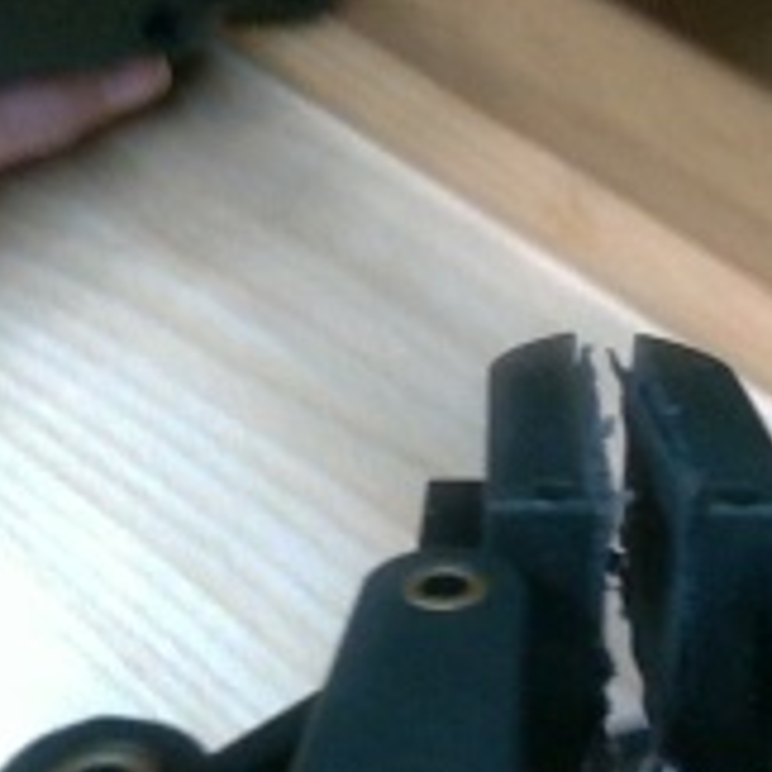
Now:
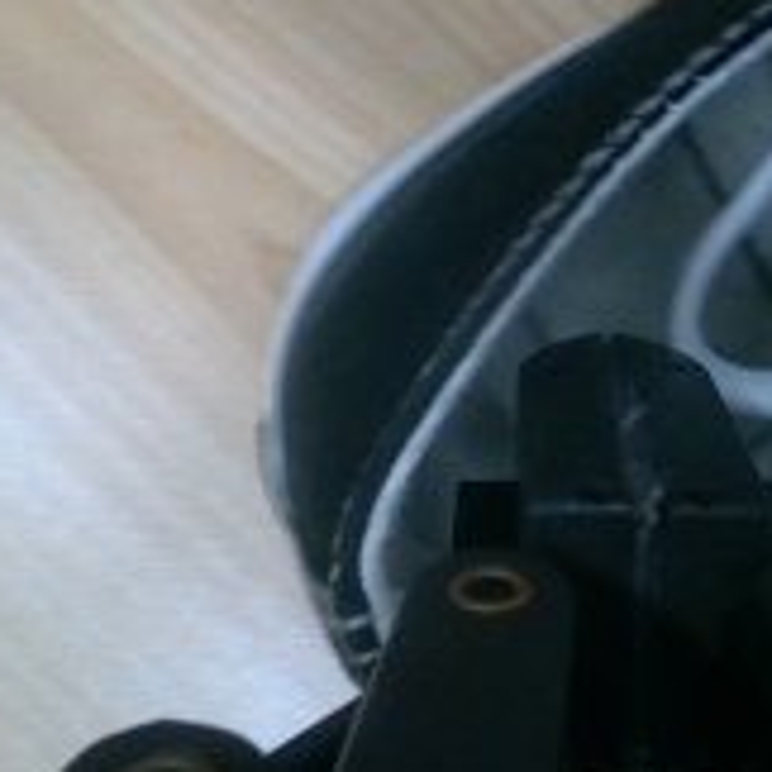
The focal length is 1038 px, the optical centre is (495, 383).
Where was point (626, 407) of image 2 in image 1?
on the gripper
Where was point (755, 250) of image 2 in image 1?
out of view
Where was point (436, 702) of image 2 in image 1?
on the gripper
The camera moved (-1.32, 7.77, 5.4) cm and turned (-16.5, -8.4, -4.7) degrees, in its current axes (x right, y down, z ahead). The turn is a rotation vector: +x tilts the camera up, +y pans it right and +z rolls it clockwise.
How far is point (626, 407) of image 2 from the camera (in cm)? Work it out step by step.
Match in image 1: it moves with the camera, so can't triangulate
Depth by eye ~ 9.9 cm
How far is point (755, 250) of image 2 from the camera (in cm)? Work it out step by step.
Match in image 1: out of view, so can't triangulate
Depth by eye ~ 14.8 cm
